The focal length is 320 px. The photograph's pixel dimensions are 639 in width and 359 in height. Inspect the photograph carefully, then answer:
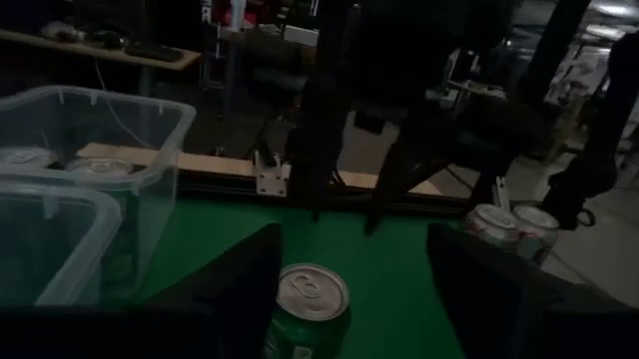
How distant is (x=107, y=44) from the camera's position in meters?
1.92

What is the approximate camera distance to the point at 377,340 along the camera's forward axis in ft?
1.15

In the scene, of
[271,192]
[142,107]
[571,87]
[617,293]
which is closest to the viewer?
[142,107]

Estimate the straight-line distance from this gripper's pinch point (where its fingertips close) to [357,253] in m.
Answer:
0.39

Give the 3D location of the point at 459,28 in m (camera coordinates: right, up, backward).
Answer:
(0.067, 0.075, -0.157)

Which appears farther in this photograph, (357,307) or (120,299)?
(357,307)

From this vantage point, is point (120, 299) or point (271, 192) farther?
point (271, 192)

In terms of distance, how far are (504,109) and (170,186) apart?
0.40 m

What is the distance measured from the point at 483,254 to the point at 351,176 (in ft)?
2.15

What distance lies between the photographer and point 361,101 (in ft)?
0.69

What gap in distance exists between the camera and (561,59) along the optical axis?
0.53m

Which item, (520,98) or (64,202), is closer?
(64,202)

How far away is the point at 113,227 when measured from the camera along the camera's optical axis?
20.9 centimetres

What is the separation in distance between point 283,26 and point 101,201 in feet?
8.82

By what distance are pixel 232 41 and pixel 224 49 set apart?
0.551ft

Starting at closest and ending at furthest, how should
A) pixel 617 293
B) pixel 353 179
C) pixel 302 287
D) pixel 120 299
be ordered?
1. pixel 302 287
2. pixel 120 299
3. pixel 353 179
4. pixel 617 293

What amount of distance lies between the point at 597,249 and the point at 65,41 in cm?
400.3

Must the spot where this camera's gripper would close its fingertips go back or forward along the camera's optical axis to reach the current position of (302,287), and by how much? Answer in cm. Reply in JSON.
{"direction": "forward", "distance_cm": 11.2}

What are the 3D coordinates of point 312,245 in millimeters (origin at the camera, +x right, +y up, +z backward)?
(-15, -93, -478)

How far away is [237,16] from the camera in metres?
2.29

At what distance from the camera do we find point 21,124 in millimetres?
358

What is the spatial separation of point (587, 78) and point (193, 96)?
4665 mm

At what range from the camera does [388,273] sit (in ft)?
1.50

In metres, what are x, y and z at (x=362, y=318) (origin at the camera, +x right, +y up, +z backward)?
(0.048, -0.158, -0.373)

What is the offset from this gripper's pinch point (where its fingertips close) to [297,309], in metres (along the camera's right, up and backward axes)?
(-0.026, -0.063, -0.100)

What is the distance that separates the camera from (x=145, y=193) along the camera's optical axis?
0.30 meters

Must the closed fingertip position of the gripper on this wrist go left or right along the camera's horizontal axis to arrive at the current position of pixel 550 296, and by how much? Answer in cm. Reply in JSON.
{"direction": "right", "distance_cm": 3.2}
